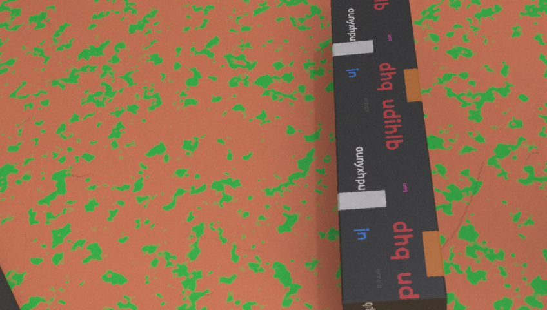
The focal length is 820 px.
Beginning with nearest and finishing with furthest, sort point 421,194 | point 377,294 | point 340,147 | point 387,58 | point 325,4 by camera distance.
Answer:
point 377,294, point 421,194, point 340,147, point 387,58, point 325,4

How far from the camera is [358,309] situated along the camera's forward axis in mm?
316

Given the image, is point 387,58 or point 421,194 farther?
point 387,58

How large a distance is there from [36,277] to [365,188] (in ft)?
0.535

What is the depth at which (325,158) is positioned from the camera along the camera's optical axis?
1.344ft

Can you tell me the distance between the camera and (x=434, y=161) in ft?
1.309

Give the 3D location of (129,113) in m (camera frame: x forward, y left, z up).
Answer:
(0.449, 0.078, 0.023)

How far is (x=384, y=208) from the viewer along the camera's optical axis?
336 millimetres

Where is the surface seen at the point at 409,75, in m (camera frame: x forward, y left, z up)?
(0.381, -0.063, 0.037)

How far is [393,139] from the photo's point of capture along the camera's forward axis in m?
0.359

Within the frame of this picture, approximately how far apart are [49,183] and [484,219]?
8.58 inches

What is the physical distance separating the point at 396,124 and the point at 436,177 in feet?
0.146

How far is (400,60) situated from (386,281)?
0.119 meters

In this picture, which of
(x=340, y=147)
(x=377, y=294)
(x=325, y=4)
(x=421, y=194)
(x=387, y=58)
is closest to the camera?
(x=377, y=294)

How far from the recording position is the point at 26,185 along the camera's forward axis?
1.399 ft

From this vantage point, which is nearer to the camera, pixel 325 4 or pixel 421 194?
pixel 421 194

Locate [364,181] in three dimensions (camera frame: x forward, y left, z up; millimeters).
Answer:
(346, -38, -11)

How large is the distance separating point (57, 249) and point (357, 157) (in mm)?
153

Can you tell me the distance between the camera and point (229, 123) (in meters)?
0.434

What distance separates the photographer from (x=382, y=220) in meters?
0.333

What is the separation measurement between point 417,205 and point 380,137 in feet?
0.130

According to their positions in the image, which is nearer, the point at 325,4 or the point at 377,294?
the point at 377,294

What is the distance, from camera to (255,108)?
438 mm
